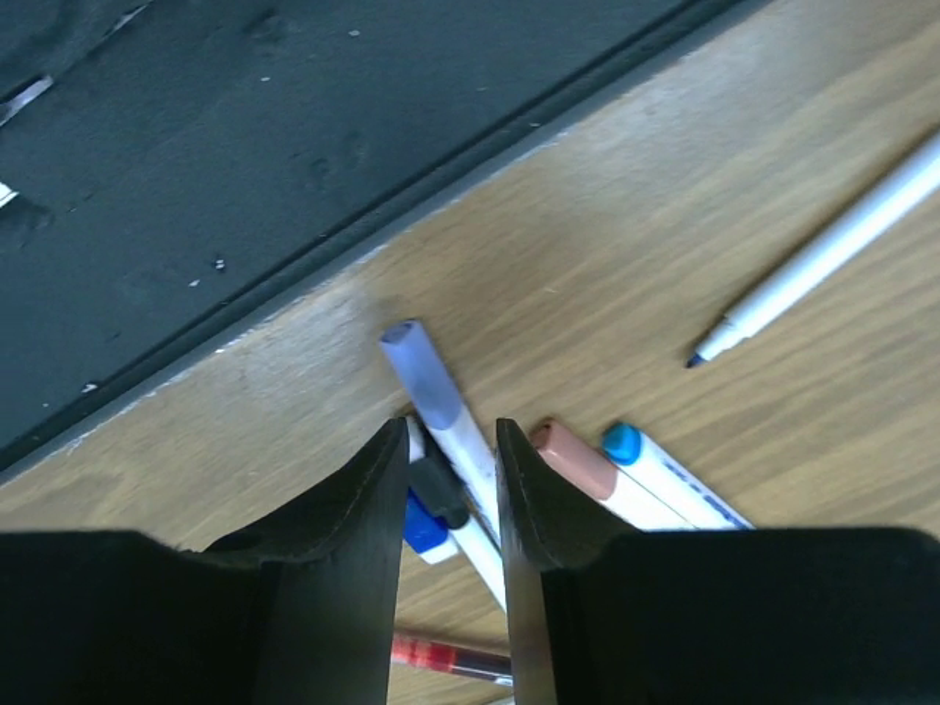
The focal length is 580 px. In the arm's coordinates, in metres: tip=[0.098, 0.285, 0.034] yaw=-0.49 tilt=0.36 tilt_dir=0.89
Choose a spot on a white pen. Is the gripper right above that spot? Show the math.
White pen: pixel (912, 182)
Where the gripper would land: (448, 402)
Gap right in the picture ≈ 0.117 m
Gap up in the picture ≈ 0.057 m
Picture right, in the arm's axes = (cos(yaw), sin(yaw)) = (cos(-0.49), sin(-0.49)) = (0.882, -0.471)
Picture up, in the arm's axes = (-sin(yaw), cos(yaw)) = (0.471, 0.882)
Move = gap right × picture right + gap up × picture up = 0.117 × (0.882, -0.471) + 0.057 × (0.471, 0.882) = (0.130, -0.005) m
Goal = tip + move = (0.098, 0.285) + (0.130, -0.005) = (0.228, 0.280) m
Distance to move = √(0.130² + (-0.005)²) = 0.130 m
Lined up (within 0.02 m)? 0.130 ≥ 0.02, so no
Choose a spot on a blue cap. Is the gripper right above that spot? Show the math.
Blue cap: pixel (622, 444)
Where the gripper would land: (448, 402)
Gap right in the picture ≈ 0.052 m
Gap up in the picture ≈ -0.020 m
Picture right, in the arm's axes = (cos(yaw), sin(yaw)) = (cos(-0.49), sin(-0.49)) = (0.882, -0.471)
Picture up, in the arm's axes = (-sin(yaw), cos(yaw)) = (0.471, 0.882)
Move = gap right × picture right + gap up × picture up = 0.052 × (0.882, -0.471) + (-0.020) × (0.471, 0.882) = (0.036, -0.042) m
Goal = tip + move = (0.098, 0.285) + (0.036, -0.042) = (0.134, 0.243) m
Distance to move = √(0.036² + (-0.042)²) = 0.055 m
Lined up (within 0.02 m)? 0.055 ≥ 0.02, so no
